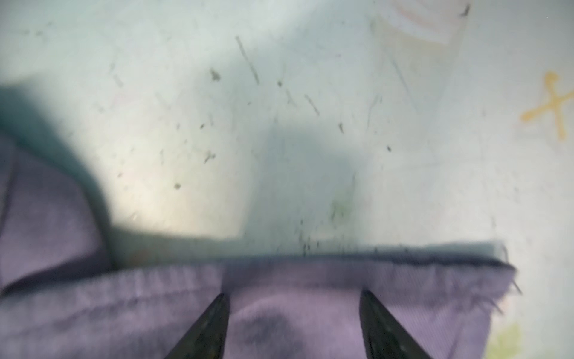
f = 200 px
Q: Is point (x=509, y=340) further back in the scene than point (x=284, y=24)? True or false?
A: True
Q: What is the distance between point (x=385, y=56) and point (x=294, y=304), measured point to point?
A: My estimate is 0.111 m.
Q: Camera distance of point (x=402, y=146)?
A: Roughly 0.088 m.
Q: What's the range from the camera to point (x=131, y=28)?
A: Close to 0.083 m.
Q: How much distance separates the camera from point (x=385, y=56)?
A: Roughly 0.082 m from the viewpoint.
